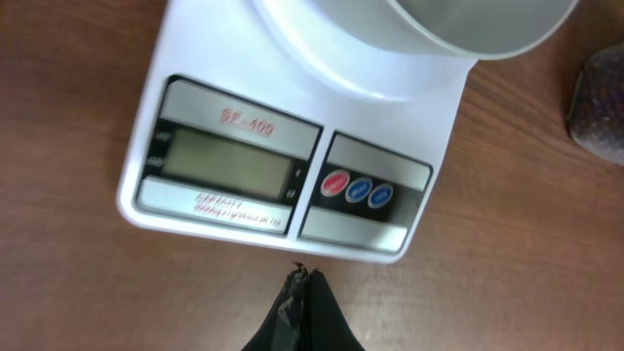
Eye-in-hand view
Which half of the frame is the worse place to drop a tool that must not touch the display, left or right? left
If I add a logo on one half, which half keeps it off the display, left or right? right
